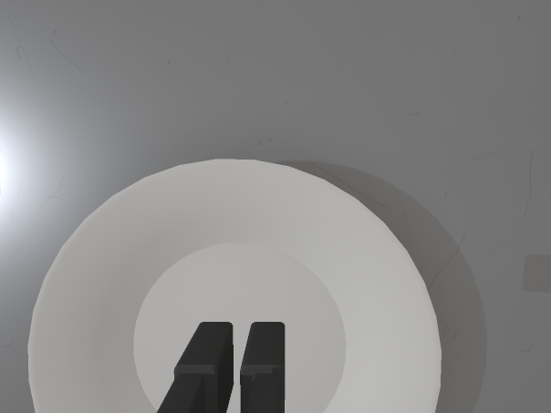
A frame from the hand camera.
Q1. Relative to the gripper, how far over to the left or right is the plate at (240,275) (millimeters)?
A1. Approximately 13 mm to the left.

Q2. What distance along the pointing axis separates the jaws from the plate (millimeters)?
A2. That'd be 93 mm.

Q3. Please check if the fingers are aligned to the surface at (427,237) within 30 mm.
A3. no

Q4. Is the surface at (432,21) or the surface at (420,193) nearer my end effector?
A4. My pick is the surface at (420,193).

